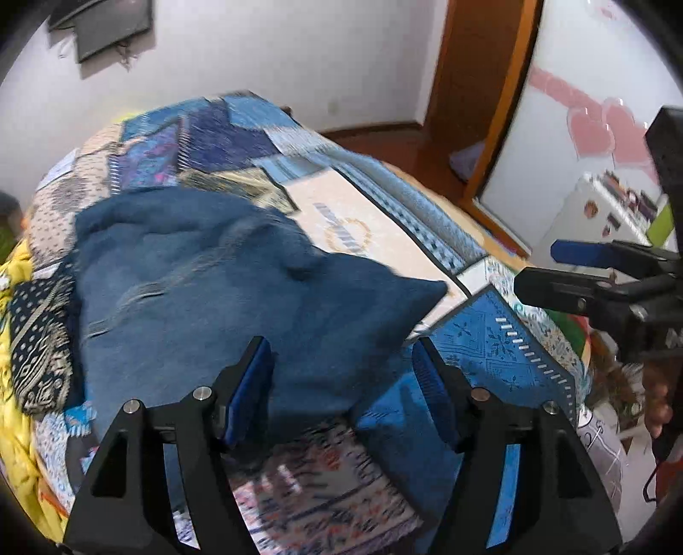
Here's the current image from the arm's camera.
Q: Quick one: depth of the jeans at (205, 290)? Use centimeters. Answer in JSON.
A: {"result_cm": 15.9}
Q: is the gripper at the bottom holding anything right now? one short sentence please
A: no, its jaws are open and don't seem to be gripping anything.
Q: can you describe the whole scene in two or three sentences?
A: a blue denim-looking garment is spread out on a bed with a patchwork-style cover. an open black gripper reaches in from the bottom, and another black device with a hand near it is at the right edge. behind the bed there's a pale wall, a brown doorway and a white panel with decorations on it.
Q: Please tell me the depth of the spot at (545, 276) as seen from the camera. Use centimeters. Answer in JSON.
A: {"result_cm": 9.8}
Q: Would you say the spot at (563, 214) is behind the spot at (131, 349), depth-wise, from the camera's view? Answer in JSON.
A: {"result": true}
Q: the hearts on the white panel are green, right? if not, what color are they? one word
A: pink
